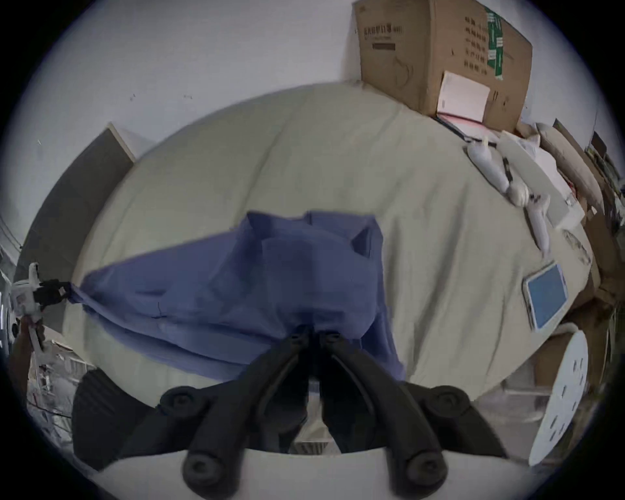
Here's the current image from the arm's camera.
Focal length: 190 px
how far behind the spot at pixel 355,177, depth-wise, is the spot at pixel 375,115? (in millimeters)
123
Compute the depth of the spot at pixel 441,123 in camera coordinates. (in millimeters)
349
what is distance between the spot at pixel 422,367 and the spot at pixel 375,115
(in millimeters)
518
